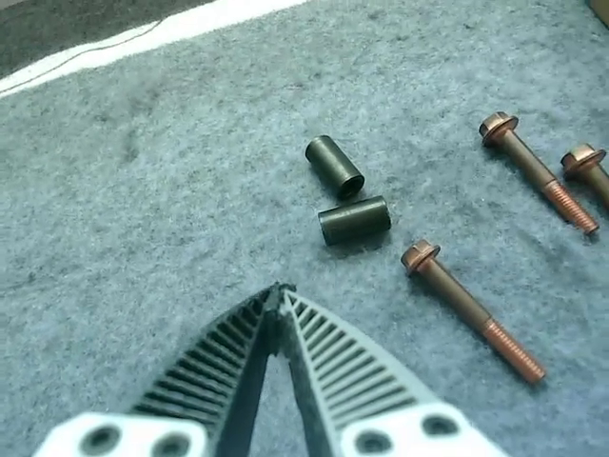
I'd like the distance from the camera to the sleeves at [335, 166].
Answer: 0.228 meters
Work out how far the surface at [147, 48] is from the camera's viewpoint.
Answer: 0.327 meters
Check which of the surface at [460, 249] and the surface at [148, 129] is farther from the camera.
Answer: the surface at [148, 129]
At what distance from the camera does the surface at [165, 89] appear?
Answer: 0.302 meters
